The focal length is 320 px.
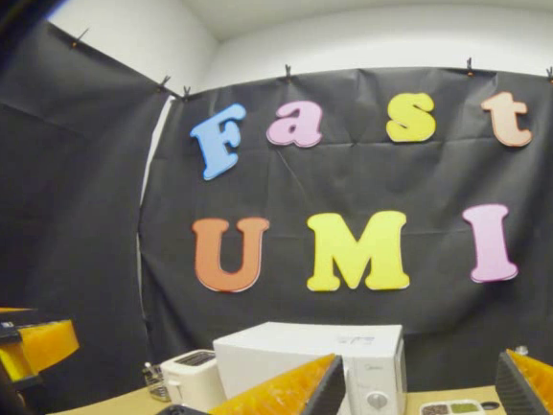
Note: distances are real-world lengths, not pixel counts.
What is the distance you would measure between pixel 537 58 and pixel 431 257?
168.0 cm

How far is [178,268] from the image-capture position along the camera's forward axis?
116.0 centimetres

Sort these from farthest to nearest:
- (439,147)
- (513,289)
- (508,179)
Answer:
(439,147) → (508,179) → (513,289)

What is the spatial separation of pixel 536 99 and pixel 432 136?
21.46 inches

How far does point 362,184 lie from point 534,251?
0.695 m

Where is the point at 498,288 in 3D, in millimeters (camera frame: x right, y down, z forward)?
(711, 303, 773)

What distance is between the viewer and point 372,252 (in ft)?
3.321

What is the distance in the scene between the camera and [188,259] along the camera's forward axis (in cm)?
117.4

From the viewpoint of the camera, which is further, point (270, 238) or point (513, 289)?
point (270, 238)

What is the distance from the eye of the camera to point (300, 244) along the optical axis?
1126 mm

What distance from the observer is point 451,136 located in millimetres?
1017

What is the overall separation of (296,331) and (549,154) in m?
1.151

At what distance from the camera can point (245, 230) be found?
1.173 m

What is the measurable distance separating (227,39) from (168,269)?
2219 mm

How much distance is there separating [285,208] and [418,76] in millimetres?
875

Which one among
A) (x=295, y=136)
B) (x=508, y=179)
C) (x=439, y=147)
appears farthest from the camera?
(x=295, y=136)

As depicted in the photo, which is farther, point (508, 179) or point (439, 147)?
point (439, 147)

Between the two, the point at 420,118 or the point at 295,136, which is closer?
the point at 420,118

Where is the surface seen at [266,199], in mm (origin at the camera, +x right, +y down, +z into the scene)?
(-39, -33, 1207)

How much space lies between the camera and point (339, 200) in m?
1.125

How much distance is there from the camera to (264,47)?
2.099 m

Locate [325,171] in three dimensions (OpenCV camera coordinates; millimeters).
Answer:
(184, -159, 1174)

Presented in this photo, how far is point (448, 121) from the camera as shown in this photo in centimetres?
104.5
